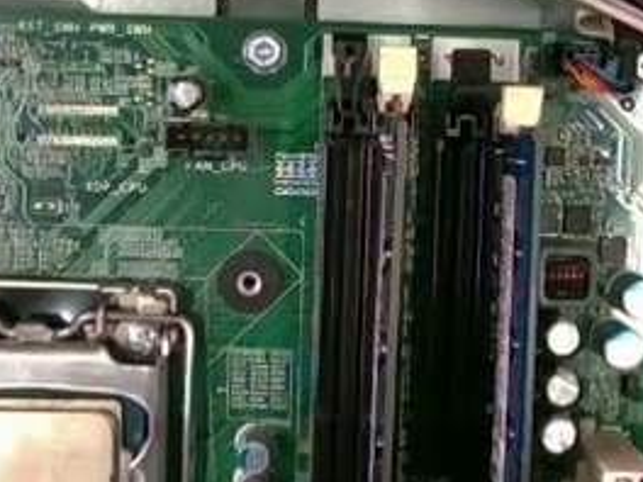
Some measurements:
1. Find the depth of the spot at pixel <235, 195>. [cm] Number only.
18.2
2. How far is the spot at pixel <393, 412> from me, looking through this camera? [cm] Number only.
17.5
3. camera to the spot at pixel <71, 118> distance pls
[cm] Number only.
17.9
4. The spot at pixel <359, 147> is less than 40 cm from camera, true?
yes
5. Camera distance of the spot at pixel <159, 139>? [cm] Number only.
18.0
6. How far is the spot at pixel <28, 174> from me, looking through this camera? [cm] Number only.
18.0
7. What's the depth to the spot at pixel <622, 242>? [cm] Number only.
18.4
